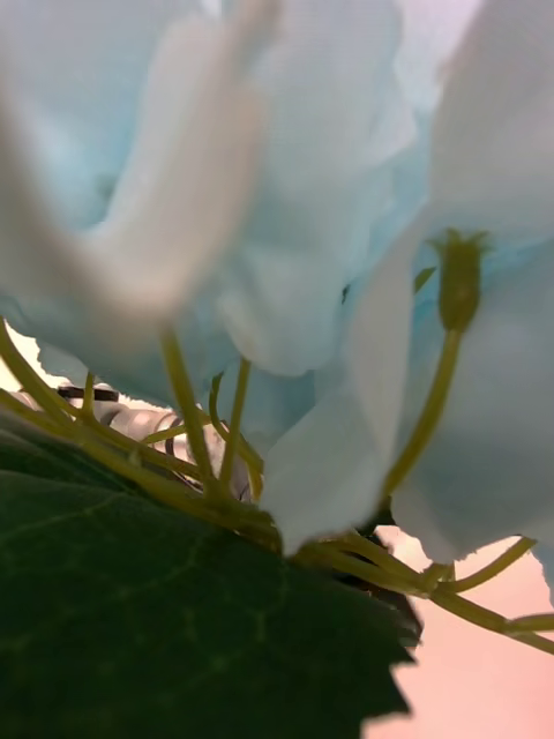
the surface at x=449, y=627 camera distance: 47.8 centimetres
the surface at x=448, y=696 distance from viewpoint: 42.9 centimetres
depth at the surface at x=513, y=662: 40.8 centimetres
